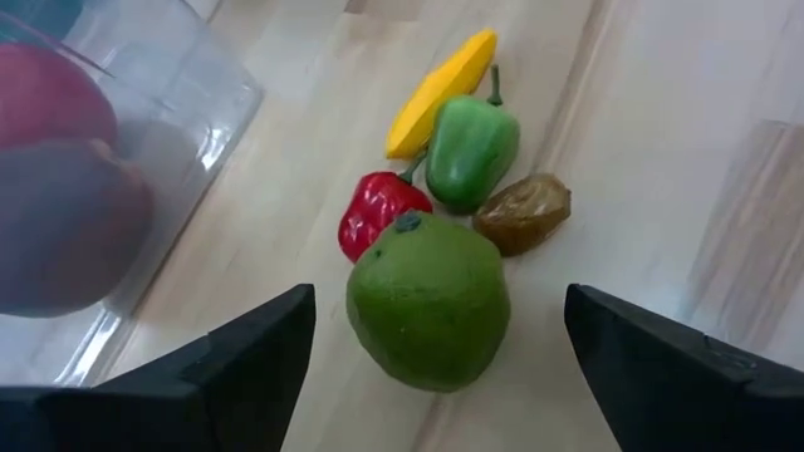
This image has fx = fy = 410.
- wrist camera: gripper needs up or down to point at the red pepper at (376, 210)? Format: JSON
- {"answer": "up"}
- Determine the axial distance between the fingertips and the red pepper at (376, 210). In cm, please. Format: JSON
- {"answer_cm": 3.5}
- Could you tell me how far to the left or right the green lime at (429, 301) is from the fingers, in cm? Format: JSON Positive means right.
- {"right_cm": -0.4}
